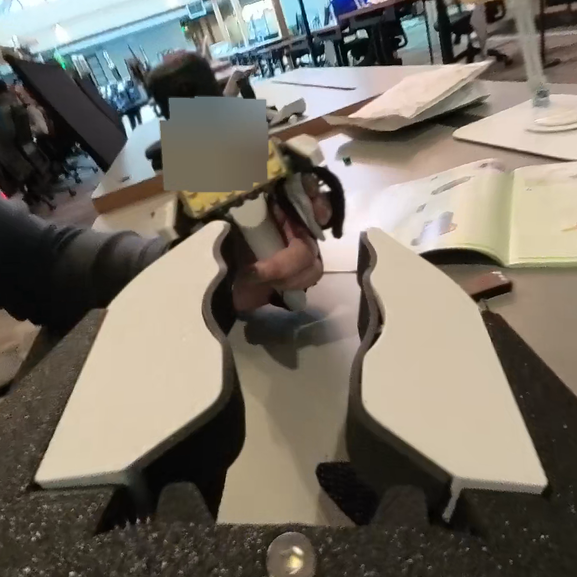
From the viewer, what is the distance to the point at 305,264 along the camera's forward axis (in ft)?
0.906

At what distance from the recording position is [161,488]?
6.7 centimetres

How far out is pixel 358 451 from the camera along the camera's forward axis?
3.01 inches

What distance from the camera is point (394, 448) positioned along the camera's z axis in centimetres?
6.9

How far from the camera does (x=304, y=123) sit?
31.19 inches

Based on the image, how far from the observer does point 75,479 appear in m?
0.064

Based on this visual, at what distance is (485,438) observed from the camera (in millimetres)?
68

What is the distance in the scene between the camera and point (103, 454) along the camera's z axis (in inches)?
2.63

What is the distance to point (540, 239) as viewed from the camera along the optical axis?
31.3cm
